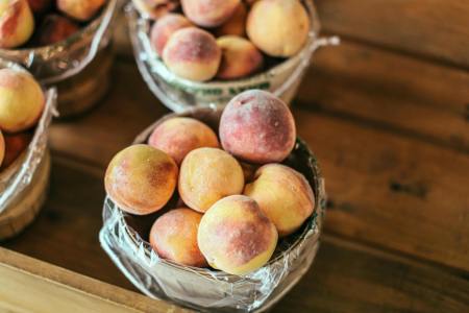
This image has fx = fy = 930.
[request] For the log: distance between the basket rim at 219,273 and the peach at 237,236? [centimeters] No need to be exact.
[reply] 4
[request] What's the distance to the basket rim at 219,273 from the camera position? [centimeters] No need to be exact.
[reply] 84
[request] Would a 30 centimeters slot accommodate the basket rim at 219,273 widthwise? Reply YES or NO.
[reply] YES
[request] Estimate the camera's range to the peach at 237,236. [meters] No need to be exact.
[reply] 0.82
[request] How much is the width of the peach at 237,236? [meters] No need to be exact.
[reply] 0.07
